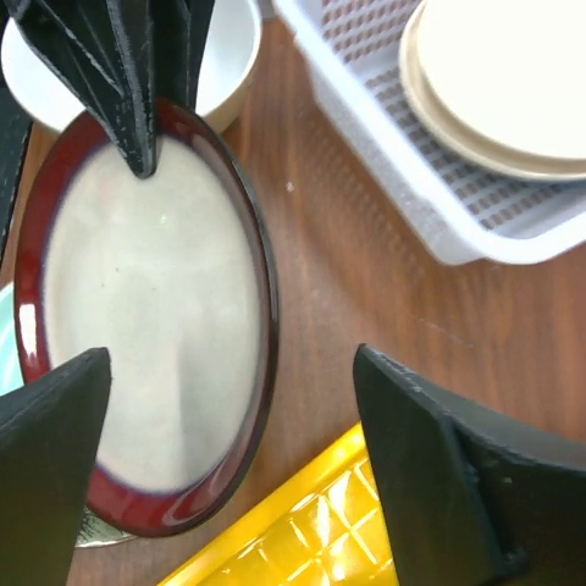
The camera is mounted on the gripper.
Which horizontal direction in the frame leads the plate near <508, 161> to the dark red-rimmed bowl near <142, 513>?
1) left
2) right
1

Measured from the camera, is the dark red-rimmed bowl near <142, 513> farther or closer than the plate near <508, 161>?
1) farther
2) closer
2

